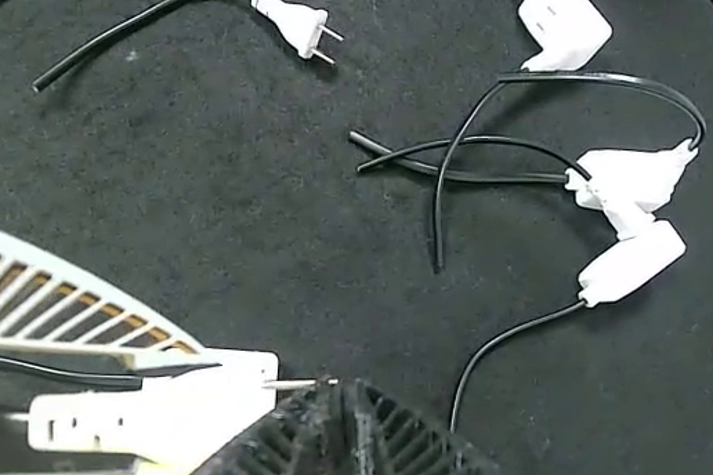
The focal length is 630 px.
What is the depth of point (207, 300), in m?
0.297
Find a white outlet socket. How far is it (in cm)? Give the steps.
Location: (565, 22)
Edge pixels: (528, 30), (612, 30)
Span in pixels = 612 - 528 = 84 px
True span: about 4.7 cm
Distance = focal length * true span / span in pixels = 630 * 4.7 / 84 = 35.2 cm
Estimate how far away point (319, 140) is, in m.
0.328
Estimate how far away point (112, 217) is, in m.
0.294
